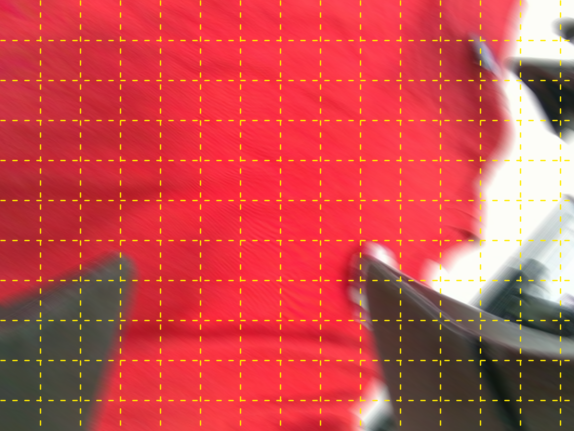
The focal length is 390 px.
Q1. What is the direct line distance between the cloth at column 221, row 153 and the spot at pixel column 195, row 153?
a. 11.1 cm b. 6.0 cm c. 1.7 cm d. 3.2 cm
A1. c. 1.7 cm

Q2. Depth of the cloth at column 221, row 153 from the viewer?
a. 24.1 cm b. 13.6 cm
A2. a. 24.1 cm

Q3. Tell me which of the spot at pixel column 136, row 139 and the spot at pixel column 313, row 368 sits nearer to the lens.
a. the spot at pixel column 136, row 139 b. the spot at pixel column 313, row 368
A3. a. the spot at pixel column 136, row 139

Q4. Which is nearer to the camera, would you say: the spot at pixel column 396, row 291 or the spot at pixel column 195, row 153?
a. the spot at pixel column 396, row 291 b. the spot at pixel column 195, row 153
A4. a. the spot at pixel column 396, row 291

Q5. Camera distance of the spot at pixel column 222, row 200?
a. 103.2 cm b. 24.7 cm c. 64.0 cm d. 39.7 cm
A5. b. 24.7 cm

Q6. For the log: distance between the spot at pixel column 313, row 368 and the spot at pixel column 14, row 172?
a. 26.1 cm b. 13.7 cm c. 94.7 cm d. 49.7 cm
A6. a. 26.1 cm

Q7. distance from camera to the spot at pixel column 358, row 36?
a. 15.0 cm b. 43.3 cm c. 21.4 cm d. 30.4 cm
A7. d. 30.4 cm

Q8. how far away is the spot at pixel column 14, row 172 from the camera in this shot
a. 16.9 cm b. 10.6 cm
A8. a. 16.9 cm

